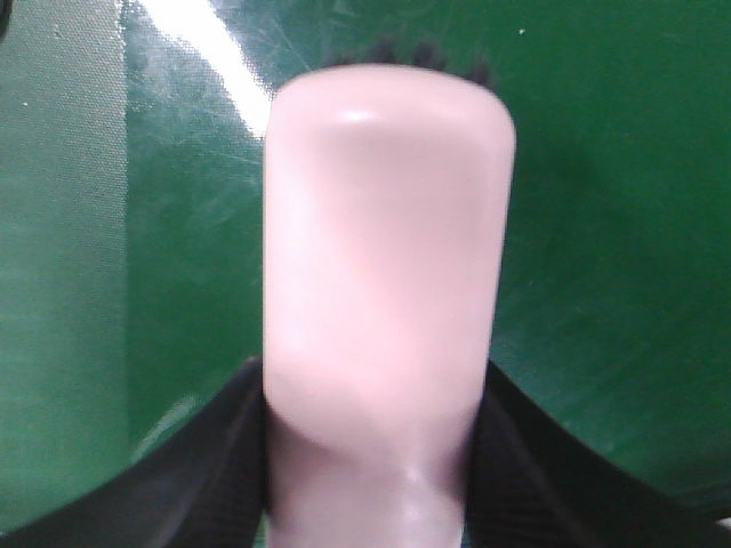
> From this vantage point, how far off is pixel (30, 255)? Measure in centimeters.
23.5 cm
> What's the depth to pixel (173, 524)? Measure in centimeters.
7.7 cm
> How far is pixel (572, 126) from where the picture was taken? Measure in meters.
0.205 m
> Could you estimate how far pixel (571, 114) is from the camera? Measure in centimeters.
20.4 cm
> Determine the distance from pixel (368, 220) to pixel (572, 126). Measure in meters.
0.144 m
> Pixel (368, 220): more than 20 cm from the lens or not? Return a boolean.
False
